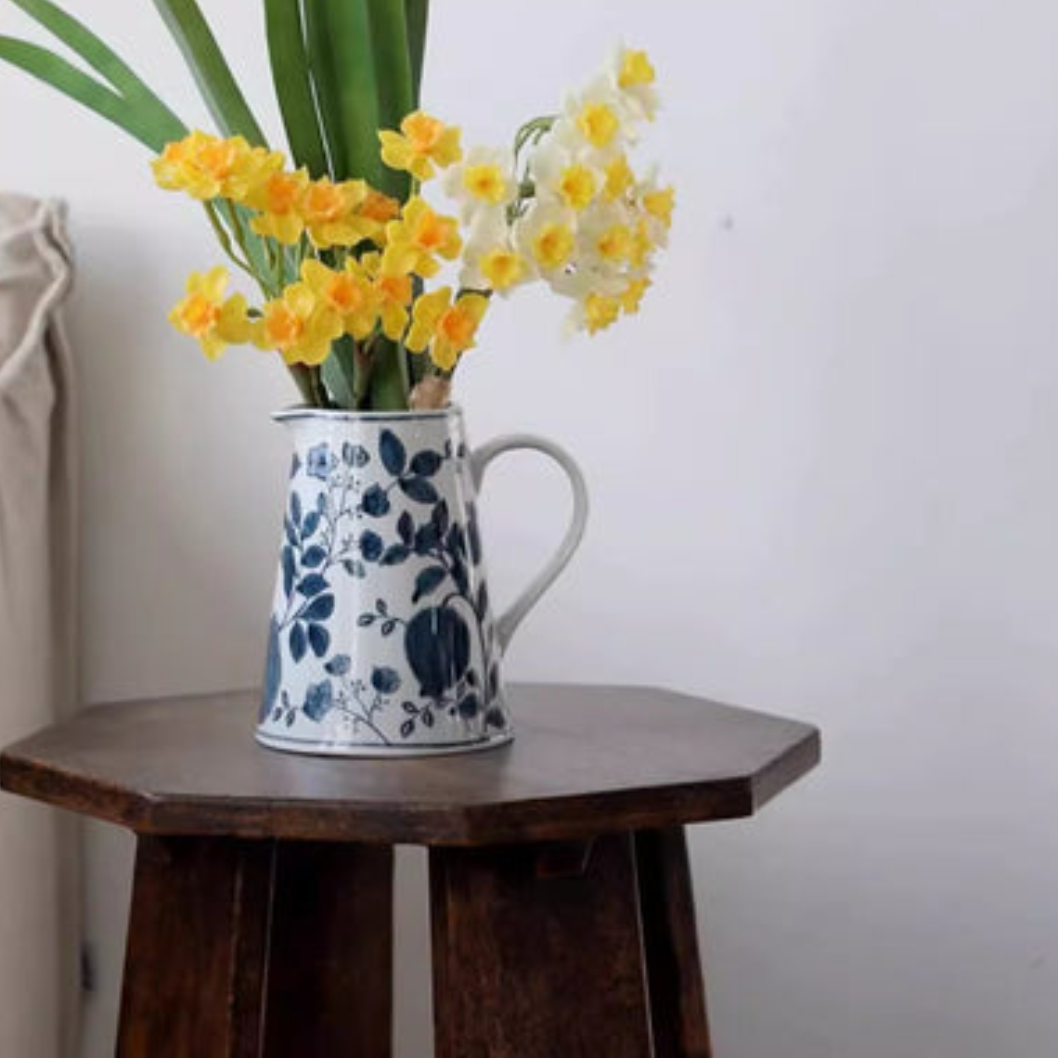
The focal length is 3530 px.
So how far away from us is the pitcher handle in this picture in metres? Roughly is fine. Leave out the unit.

1.8

Along the viewing direction, how far away is the blue and white porcelain pitcher in metres? Roughly is fine. Leave out the unit.

1.7

Please identify which of point <822, 171> and point <577, 151> is nearest the camera.

point <577, 151>

which of point <658, 652> and the flower bouquet located at <363, 212> does the camera see from farther away

point <658, 652>

Distance from the blue and white porcelain pitcher located at <391, 588> to the flower bouquet located at <363, 212> in metres? Roughly is fine. Leave out the unit.

0.2

Distance between the pitcher handle located at <569, 535> and point <658, 652> please
Give it in metres. Roughly is fine. Leave out the unit.

0.3

At what distance from the camera does point <533, 48> appear in metres? Roughly is fine. Leave out the unit.

2.1

